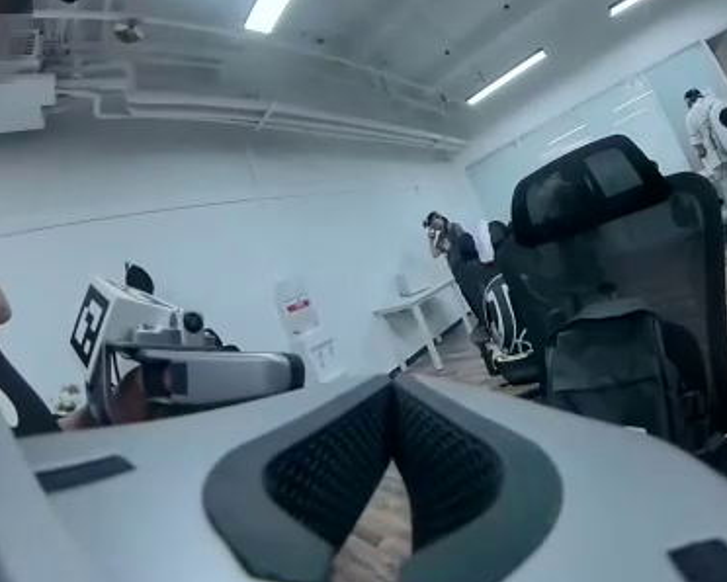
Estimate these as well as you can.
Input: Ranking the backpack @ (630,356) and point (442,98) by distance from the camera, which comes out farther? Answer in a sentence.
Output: Point (442,98) lies farther out.
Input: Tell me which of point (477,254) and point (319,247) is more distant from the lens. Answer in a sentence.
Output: Point (319,247), it's more distant.
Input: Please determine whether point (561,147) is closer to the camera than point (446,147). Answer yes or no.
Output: Yes
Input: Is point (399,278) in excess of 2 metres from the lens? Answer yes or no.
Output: Yes
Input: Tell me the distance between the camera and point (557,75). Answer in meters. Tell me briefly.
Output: Looks like 3.12 metres.
